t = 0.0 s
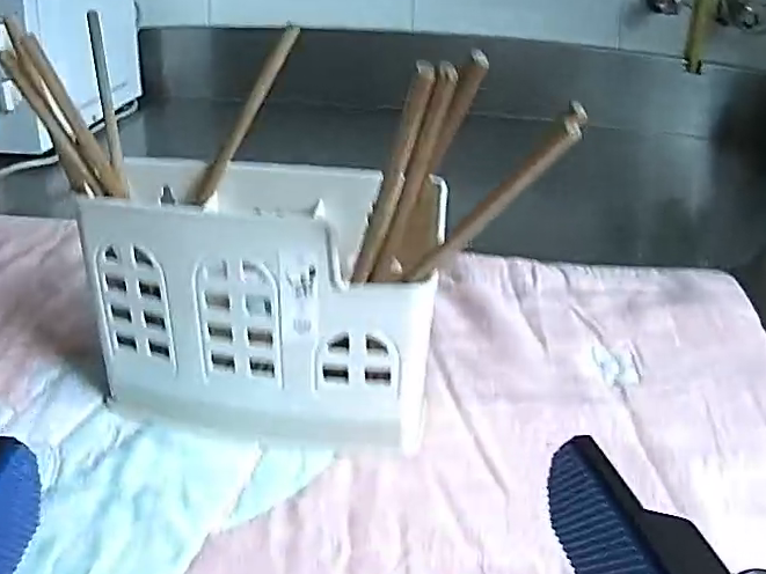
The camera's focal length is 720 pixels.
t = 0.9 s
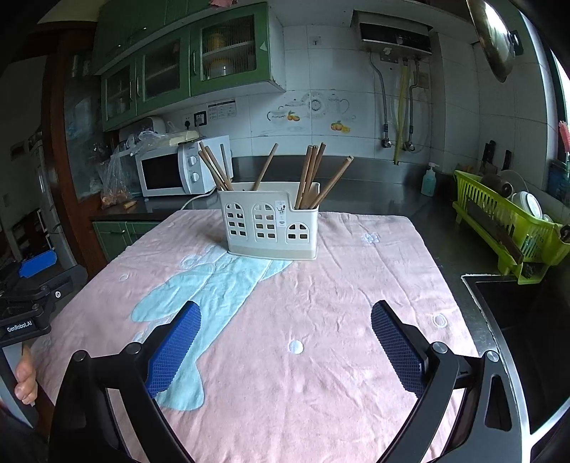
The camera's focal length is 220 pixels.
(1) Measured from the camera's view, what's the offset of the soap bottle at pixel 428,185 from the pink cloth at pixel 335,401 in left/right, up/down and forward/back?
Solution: right 25.0 inches, up 17.8 inches, forward 26.3 inches
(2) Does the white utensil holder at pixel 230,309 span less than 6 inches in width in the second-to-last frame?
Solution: nope
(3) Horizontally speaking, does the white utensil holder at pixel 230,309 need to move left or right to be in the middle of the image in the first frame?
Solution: right
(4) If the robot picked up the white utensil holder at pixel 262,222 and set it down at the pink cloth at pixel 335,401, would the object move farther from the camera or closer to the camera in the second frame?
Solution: closer
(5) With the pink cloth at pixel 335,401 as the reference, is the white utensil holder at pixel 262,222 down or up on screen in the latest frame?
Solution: up
